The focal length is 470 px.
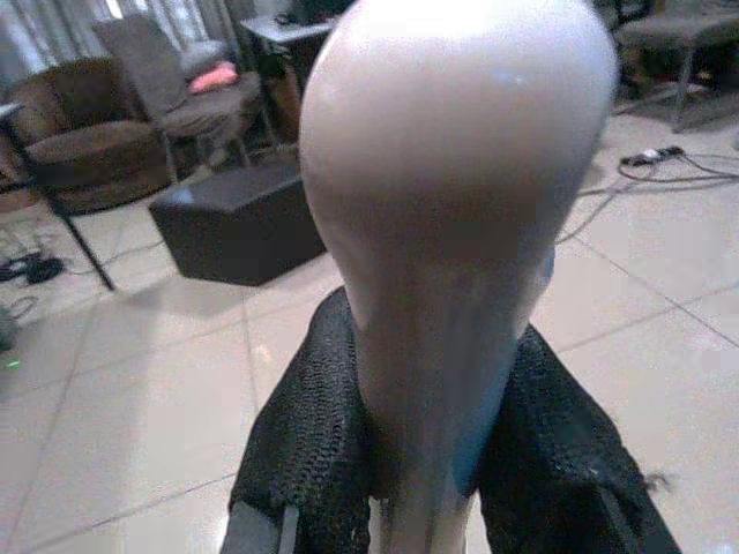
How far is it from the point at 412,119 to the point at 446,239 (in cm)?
1.5

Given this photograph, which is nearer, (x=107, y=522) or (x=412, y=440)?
(x=412, y=440)

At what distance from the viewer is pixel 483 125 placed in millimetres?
54

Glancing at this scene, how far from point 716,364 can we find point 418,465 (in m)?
1.141

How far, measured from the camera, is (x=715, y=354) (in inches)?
38.46

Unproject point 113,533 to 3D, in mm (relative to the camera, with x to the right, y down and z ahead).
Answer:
(-485, 475, 880)

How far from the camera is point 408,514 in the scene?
2.93 inches

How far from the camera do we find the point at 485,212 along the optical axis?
5.7 centimetres

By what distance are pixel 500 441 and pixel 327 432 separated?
0.081 feet

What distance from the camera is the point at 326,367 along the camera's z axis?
0.066 metres

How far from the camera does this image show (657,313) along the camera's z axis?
43.10 inches

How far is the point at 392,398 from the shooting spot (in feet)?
0.189

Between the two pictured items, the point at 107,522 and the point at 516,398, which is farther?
the point at 107,522

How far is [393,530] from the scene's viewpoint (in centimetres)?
8.0

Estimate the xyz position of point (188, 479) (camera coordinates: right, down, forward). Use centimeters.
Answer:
(-37.0, 40.0, 94.2)

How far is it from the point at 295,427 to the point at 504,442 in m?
0.029

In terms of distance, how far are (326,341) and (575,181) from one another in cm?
4.0

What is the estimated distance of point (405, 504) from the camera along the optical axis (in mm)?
72

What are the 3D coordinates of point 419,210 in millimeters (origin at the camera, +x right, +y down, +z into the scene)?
(5, -8, 57)

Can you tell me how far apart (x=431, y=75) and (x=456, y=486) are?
2.25 inches

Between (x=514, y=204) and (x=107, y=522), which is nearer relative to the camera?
(x=514, y=204)
